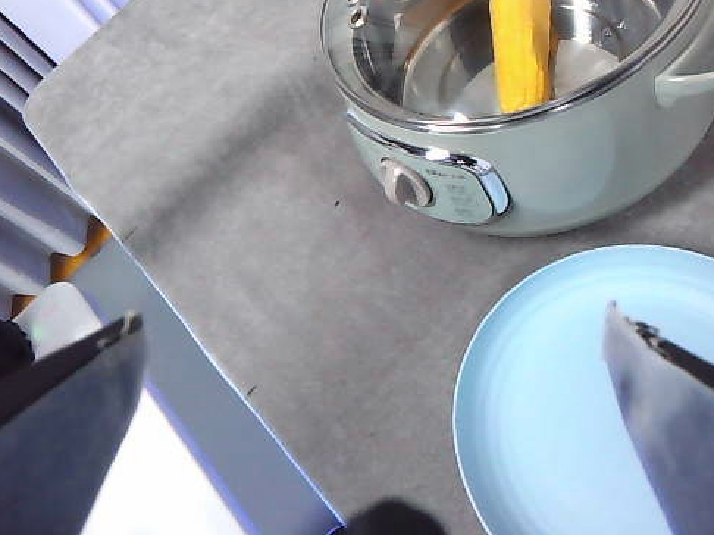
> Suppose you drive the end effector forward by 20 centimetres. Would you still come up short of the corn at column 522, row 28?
Yes
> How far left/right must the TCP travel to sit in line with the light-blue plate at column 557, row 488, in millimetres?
Right by 15 millimetres
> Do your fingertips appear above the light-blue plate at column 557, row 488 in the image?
Yes
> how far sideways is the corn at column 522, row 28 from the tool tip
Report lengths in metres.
Right by 0.095 metres
